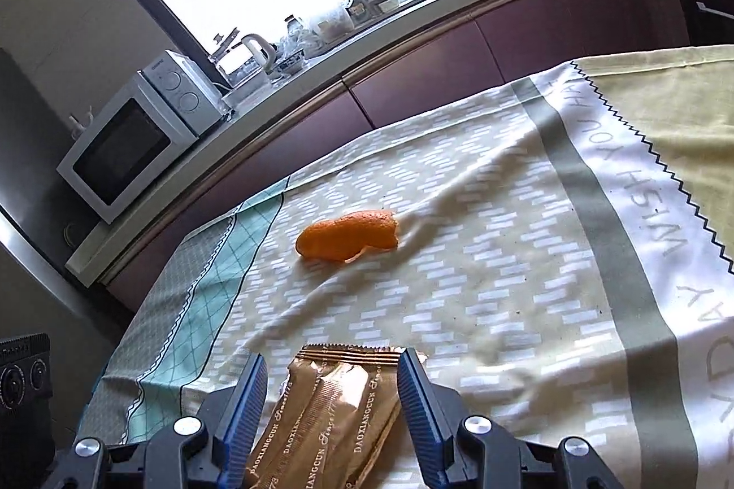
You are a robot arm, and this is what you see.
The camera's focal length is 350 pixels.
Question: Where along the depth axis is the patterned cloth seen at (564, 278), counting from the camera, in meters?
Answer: 0.134 meters

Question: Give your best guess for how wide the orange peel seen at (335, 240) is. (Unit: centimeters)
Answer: 2.9 centimeters

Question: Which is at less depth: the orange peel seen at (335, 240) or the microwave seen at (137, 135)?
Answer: the orange peel

